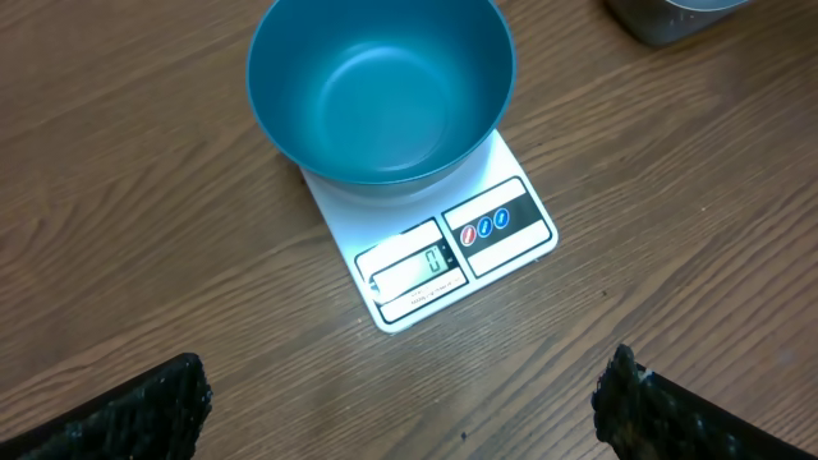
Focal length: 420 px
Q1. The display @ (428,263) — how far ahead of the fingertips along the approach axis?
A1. Something like 19.4cm.

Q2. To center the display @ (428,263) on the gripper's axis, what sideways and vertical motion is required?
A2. It's 1.4cm to the right and 8.5cm down in the gripper's frame.

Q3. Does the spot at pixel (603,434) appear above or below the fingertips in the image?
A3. The spot at pixel (603,434) appears below the fingertips in the image.

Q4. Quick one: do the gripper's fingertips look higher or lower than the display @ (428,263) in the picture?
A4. The gripper's fingertips are lower in the picture.

